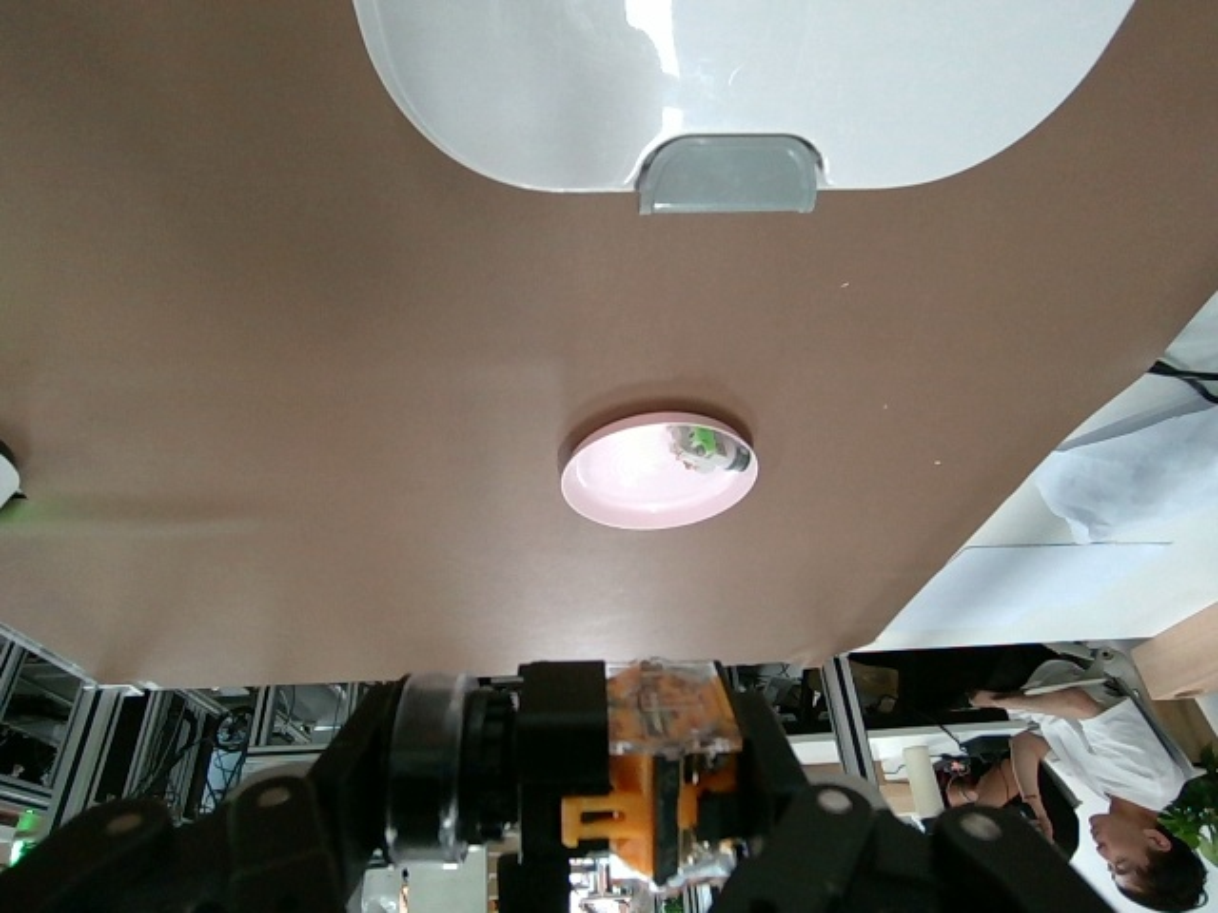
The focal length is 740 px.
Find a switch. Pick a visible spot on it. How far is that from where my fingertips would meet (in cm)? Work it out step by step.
Where the fingertips would meet: pixel (568, 743), depth ≈ 16.4 cm
Switch: pixel (668, 733), depth ≈ 13.1 cm
Forward = object depth − fingertip depth = 13.1 − 16.4 = -3.3 cm
Right of the fingertips ≈ 2.0 cm
Down from the fingertips ≈ -1.5 cm
Distance = √(forward² + right² + down²) = √((-3.3)² + 2.0² + (-1.5)²) = 4.1 cm
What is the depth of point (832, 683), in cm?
124.8
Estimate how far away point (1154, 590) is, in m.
1.092
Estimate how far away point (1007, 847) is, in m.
0.099
